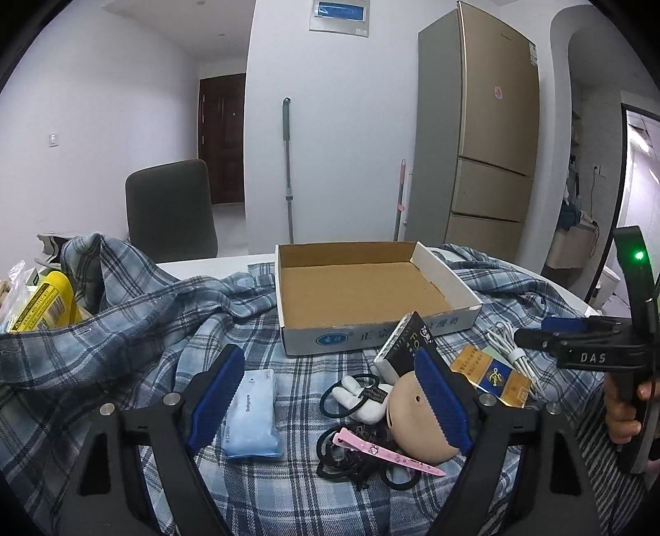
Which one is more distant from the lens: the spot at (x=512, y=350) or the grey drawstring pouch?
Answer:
Not in view.
The spot at (x=121, y=264) from the spot at (x=364, y=274), distance in centimetres? Number only.
Answer:
33.3
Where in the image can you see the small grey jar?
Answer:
Not in the image.
In terms of distance from the camera, by what margin does the spot at (x=280, y=193) exceed the empty cardboard box at (x=363, y=288) in centimetres? Number only.
Answer:
96.4
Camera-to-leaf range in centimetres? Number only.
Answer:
Not in frame.
What's the z-distance of the blue tissue pack from the camera in centimetres? Number only.
Answer:
15.5
